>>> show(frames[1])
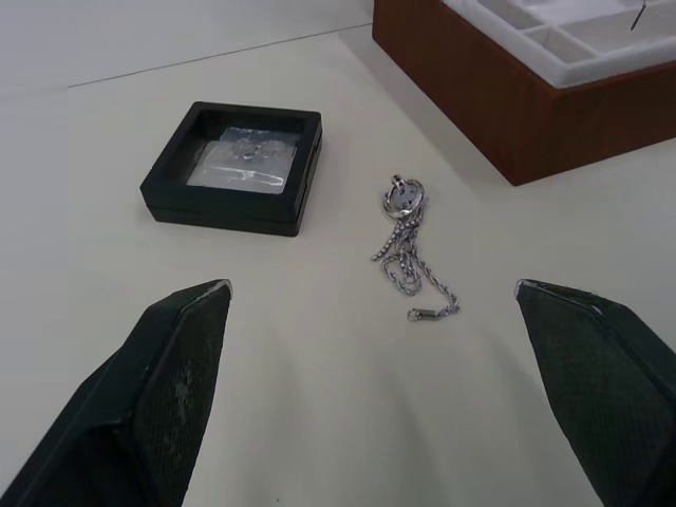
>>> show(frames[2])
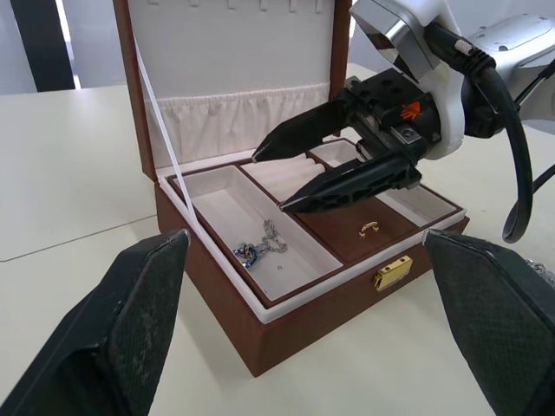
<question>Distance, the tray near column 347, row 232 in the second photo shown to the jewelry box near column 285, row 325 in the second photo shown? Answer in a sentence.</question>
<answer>As the crow flies, the tray near column 347, row 232 in the second photo shown to the jewelry box near column 285, row 325 in the second photo shown is 8.7 cm.</answer>
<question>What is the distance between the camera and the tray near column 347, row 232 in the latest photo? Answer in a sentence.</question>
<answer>Seen from the camera, the tray near column 347, row 232 in the latest photo lies at a depth of 25.7 cm.</answer>
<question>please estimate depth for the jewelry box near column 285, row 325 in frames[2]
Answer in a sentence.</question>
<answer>The photo places the jewelry box near column 285, row 325 in frames[2] at a depth of 20.6 cm.</answer>
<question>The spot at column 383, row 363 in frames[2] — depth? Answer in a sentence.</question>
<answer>The z-distance from the camera to the spot at column 383, row 363 in frames[2] is 24.2 cm.</answer>
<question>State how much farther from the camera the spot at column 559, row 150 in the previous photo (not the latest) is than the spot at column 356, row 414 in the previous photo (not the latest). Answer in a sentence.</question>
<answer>The difference in camera distance, the spot at column 559, row 150 in the previous photo (not the latest) minus the spot at column 356, row 414 in the previous photo (not the latest), is 6.4 cm.</answer>
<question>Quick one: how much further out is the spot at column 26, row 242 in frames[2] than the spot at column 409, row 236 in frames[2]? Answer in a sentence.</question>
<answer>The distance from the camera to the spot at column 26, row 242 in frames[2] exceeds that to the spot at column 409, row 236 in frames[2] by 4.6 cm.</answer>
